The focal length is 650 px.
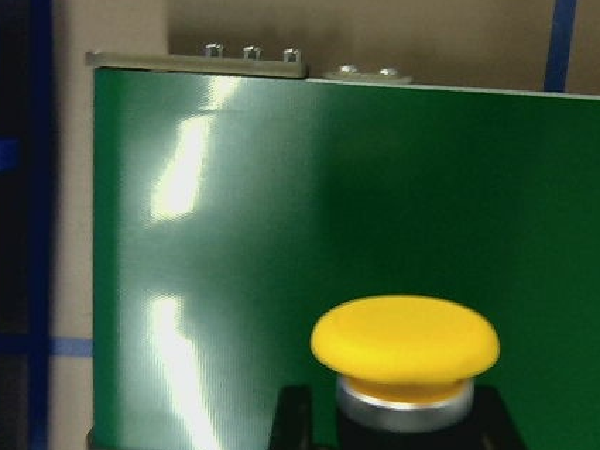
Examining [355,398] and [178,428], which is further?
[178,428]

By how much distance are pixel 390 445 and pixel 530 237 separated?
4.36 inches

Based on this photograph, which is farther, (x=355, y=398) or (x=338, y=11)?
(x=338, y=11)

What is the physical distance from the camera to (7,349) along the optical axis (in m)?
0.322

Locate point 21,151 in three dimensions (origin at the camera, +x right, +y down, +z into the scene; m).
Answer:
(-0.123, -0.033, 0.299)

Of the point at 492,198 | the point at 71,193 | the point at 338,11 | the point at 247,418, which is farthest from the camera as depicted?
the point at 71,193

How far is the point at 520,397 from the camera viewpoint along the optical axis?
0.235 m

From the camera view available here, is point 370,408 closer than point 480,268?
Yes

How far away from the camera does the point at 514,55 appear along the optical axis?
0.273 m

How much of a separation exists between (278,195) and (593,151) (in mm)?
108

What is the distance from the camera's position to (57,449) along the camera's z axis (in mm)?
333

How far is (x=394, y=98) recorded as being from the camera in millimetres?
215

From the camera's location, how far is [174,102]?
0.221m

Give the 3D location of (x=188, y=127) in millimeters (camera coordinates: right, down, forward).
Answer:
(-38, -33, 223)

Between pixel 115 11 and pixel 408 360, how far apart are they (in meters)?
0.210

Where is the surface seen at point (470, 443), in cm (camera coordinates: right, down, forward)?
(3.7, 4.7, 14.0)

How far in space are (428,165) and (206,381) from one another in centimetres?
11.1

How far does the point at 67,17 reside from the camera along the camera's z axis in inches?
11.18

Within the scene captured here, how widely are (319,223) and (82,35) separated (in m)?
0.142

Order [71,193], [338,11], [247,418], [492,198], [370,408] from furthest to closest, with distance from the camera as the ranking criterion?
1. [71,193]
2. [338,11]
3. [247,418]
4. [492,198]
5. [370,408]

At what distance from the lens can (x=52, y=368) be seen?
0.323 meters

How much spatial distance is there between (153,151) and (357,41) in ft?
0.346

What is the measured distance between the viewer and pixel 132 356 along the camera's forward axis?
24.2cm
